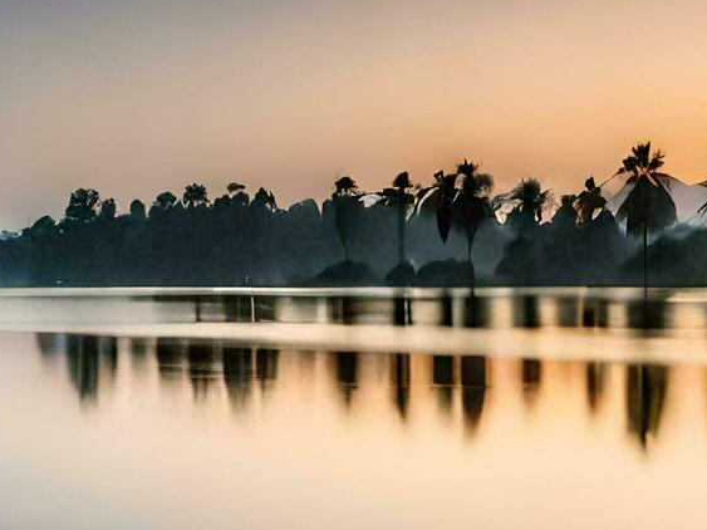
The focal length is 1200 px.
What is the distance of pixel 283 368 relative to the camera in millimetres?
46817

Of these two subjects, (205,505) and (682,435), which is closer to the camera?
(205,505)

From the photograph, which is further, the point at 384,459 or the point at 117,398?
the point at 117,398

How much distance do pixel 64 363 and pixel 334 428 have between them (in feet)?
78.7

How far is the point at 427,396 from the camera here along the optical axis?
37.4 meters

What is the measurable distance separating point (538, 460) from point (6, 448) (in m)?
12.4

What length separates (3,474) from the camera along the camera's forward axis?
24819 mm

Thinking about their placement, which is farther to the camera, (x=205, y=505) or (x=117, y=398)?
(x=117, y=398)

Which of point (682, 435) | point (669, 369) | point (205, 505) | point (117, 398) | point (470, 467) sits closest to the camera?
point (205, 505)

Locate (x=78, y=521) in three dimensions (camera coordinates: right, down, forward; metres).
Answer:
(-4.72, 4.43, 19.96)

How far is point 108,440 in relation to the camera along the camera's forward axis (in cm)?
2884

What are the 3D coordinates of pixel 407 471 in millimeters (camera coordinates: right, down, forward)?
(1087, 4267, 24676)

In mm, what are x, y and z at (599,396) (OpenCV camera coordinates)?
(7423, 4088, 37713)

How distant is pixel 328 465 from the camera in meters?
25.3

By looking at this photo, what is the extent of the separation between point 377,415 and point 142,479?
10265mm

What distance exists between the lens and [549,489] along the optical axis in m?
23.1

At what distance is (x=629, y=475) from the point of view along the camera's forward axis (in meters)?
24.7

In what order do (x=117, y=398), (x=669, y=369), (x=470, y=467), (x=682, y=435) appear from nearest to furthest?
(x=470, y=467), (x=682, y=435), (x=117, y=398), (x=669, y=369)

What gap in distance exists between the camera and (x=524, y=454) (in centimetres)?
2685

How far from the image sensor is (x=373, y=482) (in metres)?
23.5

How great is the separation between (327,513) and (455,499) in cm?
265

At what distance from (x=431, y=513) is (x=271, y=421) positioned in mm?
11201

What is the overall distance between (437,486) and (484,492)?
3.14ft
